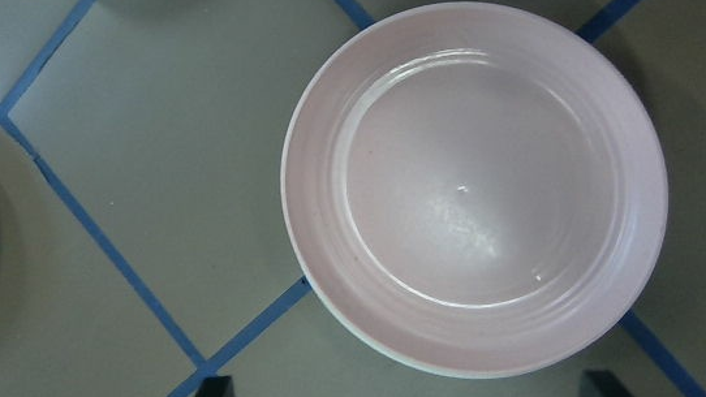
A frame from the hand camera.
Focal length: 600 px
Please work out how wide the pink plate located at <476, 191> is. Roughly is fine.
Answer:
Something like 0.20 meters.
